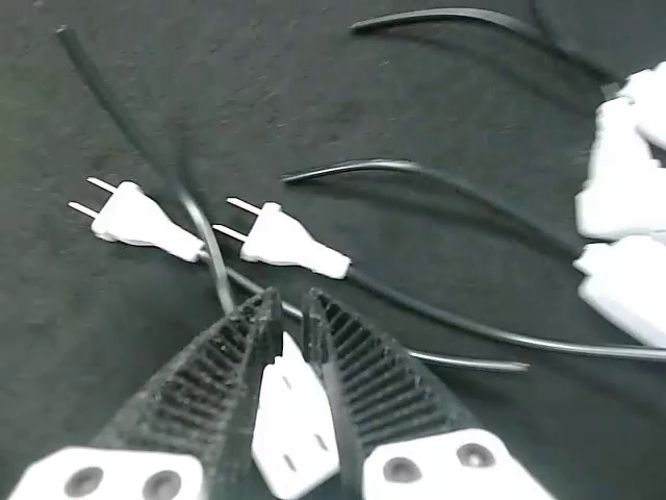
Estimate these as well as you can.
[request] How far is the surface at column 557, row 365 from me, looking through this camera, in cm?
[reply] 18.0 centimetres
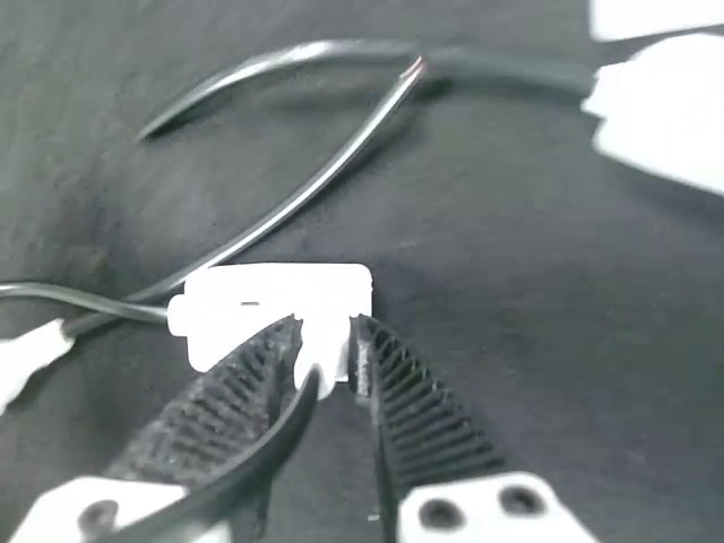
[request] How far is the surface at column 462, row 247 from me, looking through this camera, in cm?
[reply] 14.6 centimetres
